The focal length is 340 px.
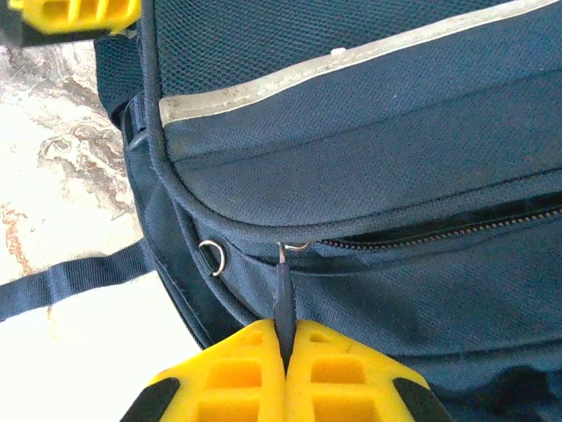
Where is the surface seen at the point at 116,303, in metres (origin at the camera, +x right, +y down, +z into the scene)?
(-0.111, 0.062, 0.228)

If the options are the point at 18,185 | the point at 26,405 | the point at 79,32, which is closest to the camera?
the point at 79,32

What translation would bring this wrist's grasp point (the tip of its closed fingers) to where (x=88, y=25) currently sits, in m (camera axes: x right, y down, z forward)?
(-0.068, -0.099, 0.023)

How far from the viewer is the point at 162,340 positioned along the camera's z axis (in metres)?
0.217

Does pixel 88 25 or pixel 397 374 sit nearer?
pixel 397 374

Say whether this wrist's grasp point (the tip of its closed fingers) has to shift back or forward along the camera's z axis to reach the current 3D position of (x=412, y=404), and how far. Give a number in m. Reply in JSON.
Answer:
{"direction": "back", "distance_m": 0.038}

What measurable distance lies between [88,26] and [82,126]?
189 mm

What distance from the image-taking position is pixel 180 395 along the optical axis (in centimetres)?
5.9

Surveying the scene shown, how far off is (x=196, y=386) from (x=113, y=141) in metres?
0.254

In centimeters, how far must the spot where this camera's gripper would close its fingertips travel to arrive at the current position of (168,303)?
15.3

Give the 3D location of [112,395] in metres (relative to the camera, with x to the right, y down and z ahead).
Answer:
(-0.105, 0.114, 0.210)

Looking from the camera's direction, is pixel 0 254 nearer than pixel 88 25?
No

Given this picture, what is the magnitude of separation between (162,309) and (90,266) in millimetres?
63

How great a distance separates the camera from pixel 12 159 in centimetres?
27.6

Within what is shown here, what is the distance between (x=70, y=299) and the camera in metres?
0.233

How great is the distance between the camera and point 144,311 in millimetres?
224

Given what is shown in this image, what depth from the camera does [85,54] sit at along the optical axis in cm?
30.4

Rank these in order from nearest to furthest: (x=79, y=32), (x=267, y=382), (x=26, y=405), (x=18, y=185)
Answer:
(x=267, y=382), (x=79, y=32), (x=26, y=405), (x=18, y=185)

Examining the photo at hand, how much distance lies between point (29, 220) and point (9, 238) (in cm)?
1.9

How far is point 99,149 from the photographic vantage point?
26.9 centimetres

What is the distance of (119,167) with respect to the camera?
0.259 m

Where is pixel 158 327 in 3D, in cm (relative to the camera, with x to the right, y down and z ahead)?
(-8.0, 7.5, 22.0)

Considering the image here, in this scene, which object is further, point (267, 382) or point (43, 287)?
point (43, 287)

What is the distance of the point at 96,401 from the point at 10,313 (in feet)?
0.292

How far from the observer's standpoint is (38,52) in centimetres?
31.1

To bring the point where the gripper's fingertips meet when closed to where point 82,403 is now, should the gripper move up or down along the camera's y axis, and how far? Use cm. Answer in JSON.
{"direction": "down", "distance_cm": 8.4}

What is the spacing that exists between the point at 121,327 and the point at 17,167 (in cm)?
16.3
